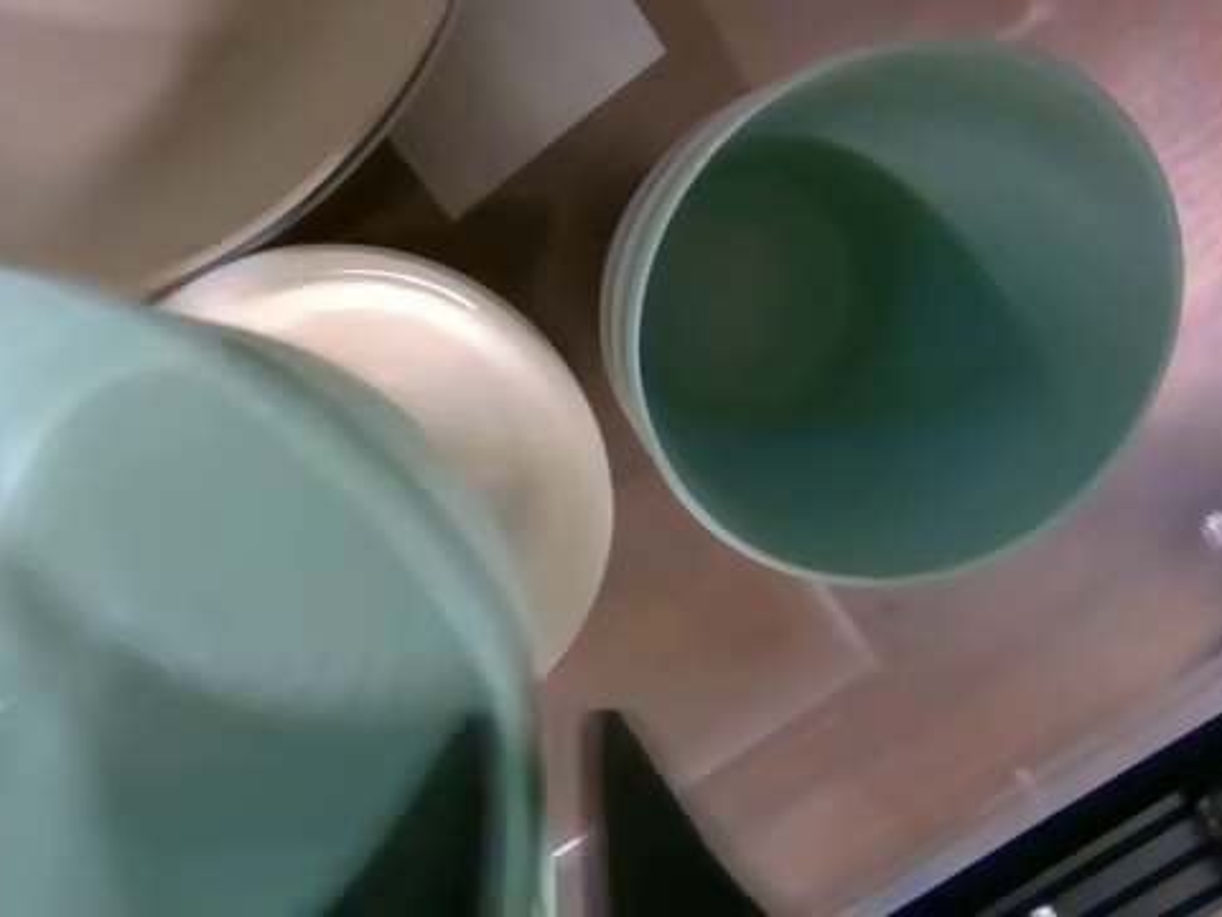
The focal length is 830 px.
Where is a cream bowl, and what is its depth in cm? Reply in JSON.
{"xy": [474, 383], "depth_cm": 20.4}
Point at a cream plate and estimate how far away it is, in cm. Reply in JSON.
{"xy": [118, 128], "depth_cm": 18.5}
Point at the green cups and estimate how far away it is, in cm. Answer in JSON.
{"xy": [879, 281], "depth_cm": 18.2}
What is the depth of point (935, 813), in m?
0.298
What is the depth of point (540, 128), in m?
0.221
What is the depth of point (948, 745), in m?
0.290
